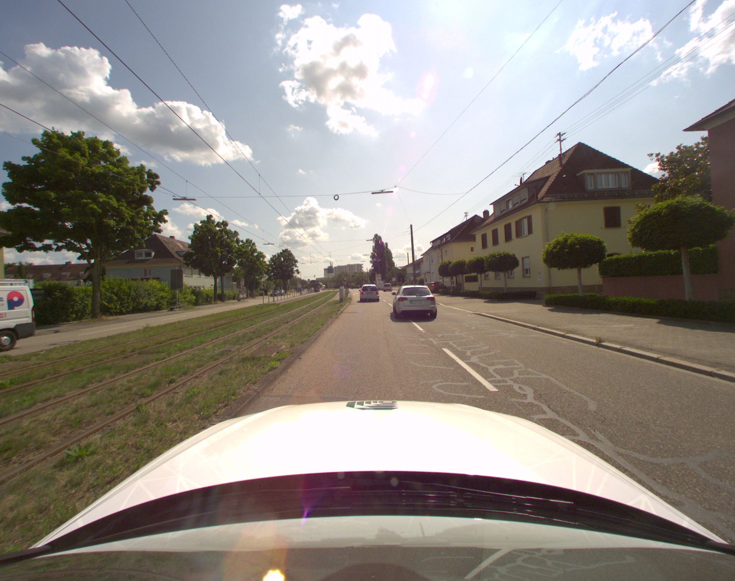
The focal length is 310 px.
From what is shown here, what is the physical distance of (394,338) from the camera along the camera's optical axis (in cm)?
875

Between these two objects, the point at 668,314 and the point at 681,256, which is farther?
the point at 681,256

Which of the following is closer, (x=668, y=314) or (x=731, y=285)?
(x=668, y=314)

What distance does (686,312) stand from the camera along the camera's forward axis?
900cm

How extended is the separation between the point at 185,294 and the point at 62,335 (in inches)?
796

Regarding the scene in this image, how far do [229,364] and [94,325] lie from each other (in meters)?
18.6

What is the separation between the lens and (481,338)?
846 centimetres

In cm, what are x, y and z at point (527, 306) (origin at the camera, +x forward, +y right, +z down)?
(1627, 837, 80)

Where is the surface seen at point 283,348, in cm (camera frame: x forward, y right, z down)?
(754, -205, 139)

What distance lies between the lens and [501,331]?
31.3ft

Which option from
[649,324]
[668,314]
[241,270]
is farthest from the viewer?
[241,270]

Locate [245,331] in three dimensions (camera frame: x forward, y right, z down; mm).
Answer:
(11704, -4601, 1521)

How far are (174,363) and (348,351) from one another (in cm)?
386

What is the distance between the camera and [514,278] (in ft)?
85.4

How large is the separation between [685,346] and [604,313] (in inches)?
231

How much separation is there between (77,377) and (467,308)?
53.1 feet

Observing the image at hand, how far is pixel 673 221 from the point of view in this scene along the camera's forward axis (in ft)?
31.0

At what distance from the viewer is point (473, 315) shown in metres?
14.1

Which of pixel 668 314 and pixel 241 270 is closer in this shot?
pixel 668 314

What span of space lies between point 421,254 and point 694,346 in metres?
53.8

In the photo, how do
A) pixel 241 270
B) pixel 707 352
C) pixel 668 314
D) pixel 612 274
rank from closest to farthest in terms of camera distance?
pixel 707 352
pixel 668 314
pixel 612 274
pixel 241 270

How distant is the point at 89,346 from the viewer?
9686 mm

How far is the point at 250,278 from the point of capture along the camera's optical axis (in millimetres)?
72904
